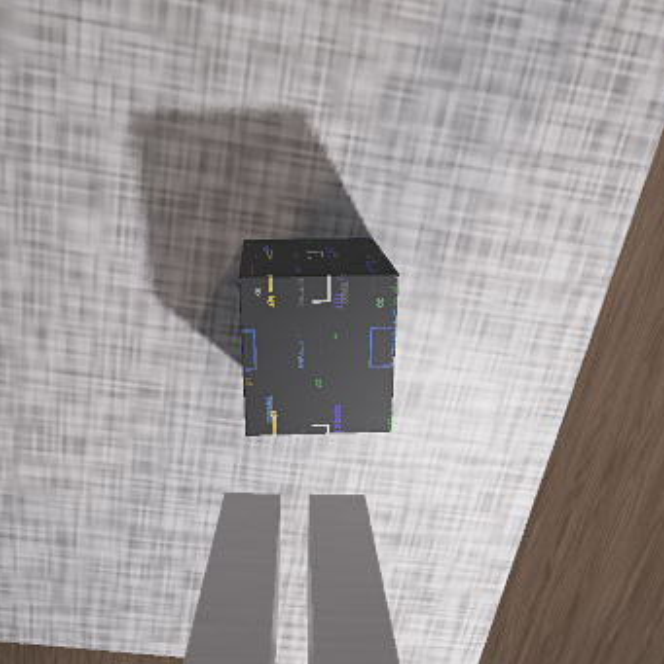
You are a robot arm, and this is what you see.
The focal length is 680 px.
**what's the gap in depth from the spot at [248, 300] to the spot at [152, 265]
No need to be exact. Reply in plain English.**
The spot at [152, 265] sits 9 cm further back.

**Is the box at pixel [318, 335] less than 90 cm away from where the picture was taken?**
Yes.

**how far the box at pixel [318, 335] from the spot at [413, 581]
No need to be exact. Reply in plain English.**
Around 28 cm, point to point.

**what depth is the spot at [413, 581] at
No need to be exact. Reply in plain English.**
The camera is 55 cm from the spot at [413, 581].

